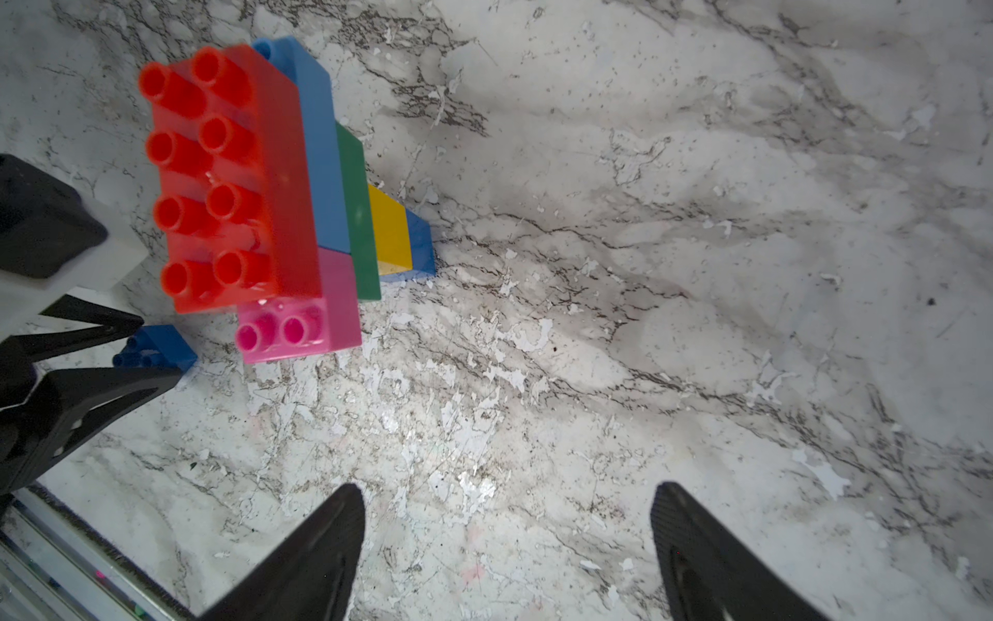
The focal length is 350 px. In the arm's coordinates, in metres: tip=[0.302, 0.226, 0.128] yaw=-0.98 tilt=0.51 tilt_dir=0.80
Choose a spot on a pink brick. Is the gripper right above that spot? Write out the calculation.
Pink brick: pixel (301, 316)
Going straight down, the gripper lands at: (524, 402)
Error right in the picture ≈ -0.061 m
Error up in the picture ≈ 0.049 m
Picture right, in the arm's axes = (cos(yaw), sin(yaw)) = (cos(-0.98), sin(-0.98)) = (0.557, -0.830)
Picture up, in the arm's axes = (-sin(yaw), cos(yaw)) = (0.830, 0.557)
Move = error right × picture right + error up × picture up = -0.061 × (0.557, -0.830) + 0.049 × (0.830, 0.557) = (0.007, 0.078) m
New position = tip + move = (0.302, 0.226) + (0.007, 0.078) = (0.309, 0.304) m
Distance to move = √(0.007² + 0.078²) = 0.078 m
Lined up (within 0.02 m)? 0.078 ≥ 0.02, so no
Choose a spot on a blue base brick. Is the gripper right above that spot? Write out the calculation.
Blue base brick: pixel (422, 241)
Going straight down, the gripper lands at: (524, 402)
Error right in the picture ≈ -0.058 m
Error up in the picture ≈ 0.091 m
Picture right, in the arm's axes = (cos(yaw), sin(yaw)) = (cos(-0.98), sin(-0.98)) = (0.557, -0.830)
Picture up, in the arm's axes = (-sin(yaw), cos(yaw)) = (0.830, 0.557)
Move = error right × picture right + error up × picture up = -0.058 × (0.557, -0.830) + 0.091 × (0.830, 0.557) = (0.043, 0.099) m
New position = tip + move = (0.302, 0.226) + (0.043, 0.099) = (0.345, 0.325) m
Distance to move = √(0.043² + 0.099²) = 0.108 m
Lined up (within 0.02 m)? 0.108 ≥ 0.02, so no
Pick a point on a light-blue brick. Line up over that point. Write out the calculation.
Light-blue brick: pixel (318, 151)
Going straight down, the gripper lands at: (524, 402)
Error right in the picture ≈ -0.062 m
Error up in the picture ≈ 0.099 m
Picture right, in the arm's axes = (cos(yaw), sin(yaw)) = (cos(-0.98), sin(-0.98)) = (0.557, -0.830)
Picture up, in the arm's axes = (-sin(yaw), cos(yaw)) = (0.830, 0.557)
Move = error right × picture right + error up × picture up = -0.062 × (0.557, -0.830) + 0.099 × (0.830, 0.557) = (0.048, 0.107) m
New position = tip + move = (0.302, 0.226) + (0.048, 0.107) = (0.350, 0.333) m
Distance to move = √(0.048² + 0.107²) = 0.117 m
Lined up before moving (within 0.02 m)? 0.117 ≥ 0.02, so no
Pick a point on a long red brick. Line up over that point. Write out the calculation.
Long red brick: pixel (226, 178)
Going straight down, the gripper lands at: (524, 402)
Error right in the picture ≈ -0.070 m
Error up in the picture ≈ 0.082 m
Picture right, in the arm's axes = (cos(yaw), sin(yaw)) = (cos(-0.98), sin(-0.98)) = (0.557, -0.830)
Picture up, in the arm's axes = (-sin(yaw), cos(yaw)) = (0.830, 0.557)
Move = error right × picture right + error up × picture up = -0.070 × (0.557, -0.830) + 0.082 × (0.830, 0.557) = (0.029, 0.104) m
New position = tip + move = (0.302, 0.226) + (0.029, 0.104) = (0.331, 0.330) m
Distance to move = √(0.029² + 0.104²) = 0.108 m
Lined up before moving (within 0.02 m)? 0.108 ≥ 0.02, so no
